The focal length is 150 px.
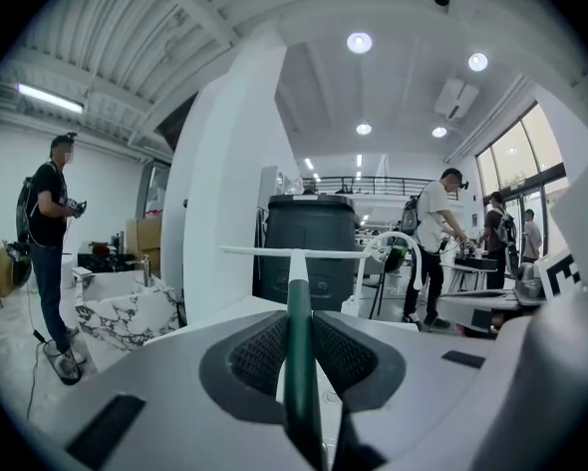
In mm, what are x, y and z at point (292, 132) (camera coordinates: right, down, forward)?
(-82, -4292, 5543)

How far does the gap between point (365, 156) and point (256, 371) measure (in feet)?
22.013

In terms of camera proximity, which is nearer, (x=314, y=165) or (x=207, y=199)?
(x=207, y=199)

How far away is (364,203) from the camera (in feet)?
19.292

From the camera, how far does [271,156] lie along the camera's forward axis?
7.702ft

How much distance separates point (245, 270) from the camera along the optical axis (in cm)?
65.4

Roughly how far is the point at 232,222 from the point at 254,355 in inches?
21.72

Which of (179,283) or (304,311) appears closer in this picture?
(304,311)

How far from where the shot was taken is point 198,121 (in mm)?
1131

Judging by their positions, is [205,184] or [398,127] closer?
[205,184]

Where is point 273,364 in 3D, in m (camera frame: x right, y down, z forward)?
(-0.014, 0.085, 0.081)

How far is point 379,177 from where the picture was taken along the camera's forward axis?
18.402ft

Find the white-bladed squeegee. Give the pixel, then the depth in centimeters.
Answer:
[297, 319], 10.6 centimeters

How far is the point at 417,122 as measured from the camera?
11.741ft

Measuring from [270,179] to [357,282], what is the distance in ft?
6.839

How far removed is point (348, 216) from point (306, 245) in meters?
0.281

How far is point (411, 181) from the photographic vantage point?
477.4cm

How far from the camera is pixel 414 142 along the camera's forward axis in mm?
4198
